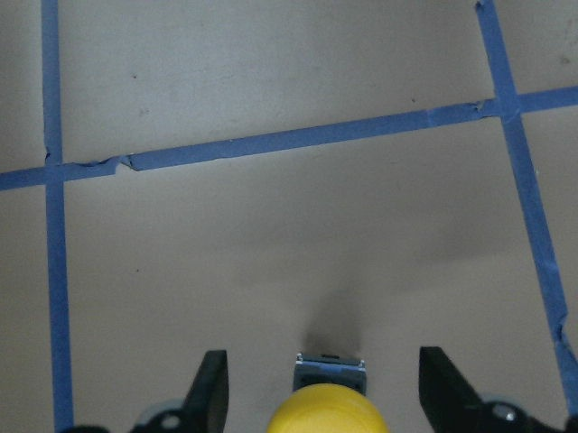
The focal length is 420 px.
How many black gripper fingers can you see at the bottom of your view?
You can see two black gripper fingers.
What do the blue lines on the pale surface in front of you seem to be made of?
They seem to be made of adhesive tape.
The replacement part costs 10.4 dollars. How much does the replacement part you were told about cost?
10.4 dollars
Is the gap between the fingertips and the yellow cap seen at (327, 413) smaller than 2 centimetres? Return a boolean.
False
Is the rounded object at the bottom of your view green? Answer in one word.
No
